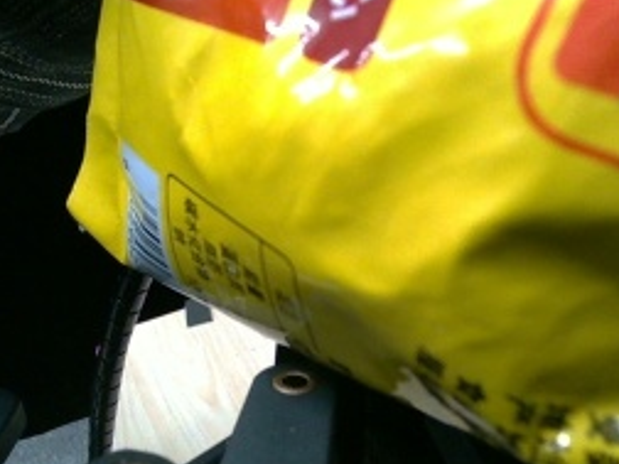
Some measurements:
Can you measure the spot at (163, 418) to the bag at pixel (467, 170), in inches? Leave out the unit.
12.8

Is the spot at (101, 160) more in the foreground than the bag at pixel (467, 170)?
no

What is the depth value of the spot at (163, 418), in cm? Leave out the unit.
33.1

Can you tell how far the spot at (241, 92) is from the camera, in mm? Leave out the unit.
62

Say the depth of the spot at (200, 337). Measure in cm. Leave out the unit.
41.3

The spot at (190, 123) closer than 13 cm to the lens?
yes

